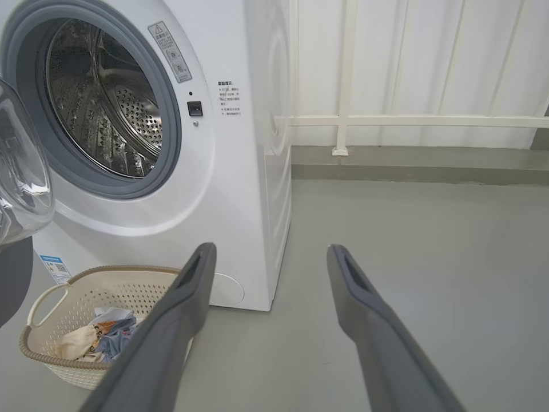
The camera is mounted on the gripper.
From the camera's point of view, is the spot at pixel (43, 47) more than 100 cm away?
No
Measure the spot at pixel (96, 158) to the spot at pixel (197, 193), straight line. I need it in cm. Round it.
26 cm
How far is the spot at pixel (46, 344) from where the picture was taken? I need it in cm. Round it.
48 cm
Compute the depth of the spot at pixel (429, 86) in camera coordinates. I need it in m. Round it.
1.07 m
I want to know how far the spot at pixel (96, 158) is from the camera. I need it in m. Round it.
0.56 m
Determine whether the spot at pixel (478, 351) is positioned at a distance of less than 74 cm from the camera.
Yes
